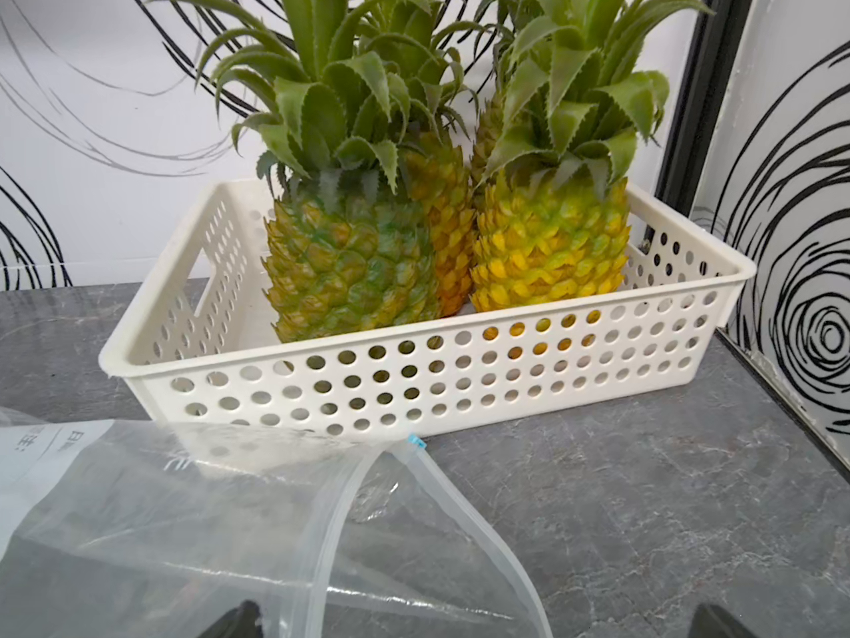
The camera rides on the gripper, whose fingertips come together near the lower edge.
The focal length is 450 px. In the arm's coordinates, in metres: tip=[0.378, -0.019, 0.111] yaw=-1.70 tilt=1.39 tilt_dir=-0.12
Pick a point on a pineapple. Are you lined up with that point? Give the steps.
Pineapple: at (580, 106)
Spot straight below the gripper: below the picture
Gap right in the picture ≈ 0.046 m
Gap up in the picture ≈ 0.177 m
Picture right, in the arm's axes = (cos(yaw), sin(yaw)) = (cos(-1.70), sin(-1.70)) = (-0.129, -0.992)
Picture up, in the arm's axes = (-sin(yaw), cos(yaw)) = (0.992, -0.129)
Move = gap right × picture right + gap up × picture up = 0.046 × (-0.129, -0.992) + 0.177 × (0.992, -0.129) = (0.170, -0.068) m
Target = tip + move = (0.378, -0.019) + (0.170, -0.068) = (0.548, -0.087) m
Distance to move = √(0.170² + (-0.068)²) = 0.183 m
Lined up (within 0.02 m)? 0.183 ≥ 0.02, so no
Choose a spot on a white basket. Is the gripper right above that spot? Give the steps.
White basket: at (425, 379)
Spot straight below the gripper: below the picture
Gap right in the picture ≈ -0.032 m
Gap up in the picture ≈ 0.146 m
Picture right, in the arm's axes = (cos(yaw), sin(yaw)) = (cos(-1.70), sin(-1.70)) = (-0.129, -0.992)
Picture up, in the arm's axes = (-sin(yaw), cos(yaw)) = (0.992, -0.129)
Move = gap right × picture right + gap up × picture up = -0.032 × (-0.129, -0.992) + 0.146 × (0.992, -0.129) = (0.149, 0.013) m
Target = tip + move = (0.378, -0.019) + (0.149, 0.013) = (0.527, -0.006) m
Distance to move = √(0.149² + 0.013²) = 0.150 m
Lined up (within 0.02 m)? 0.150 ≥ 0.02, so no
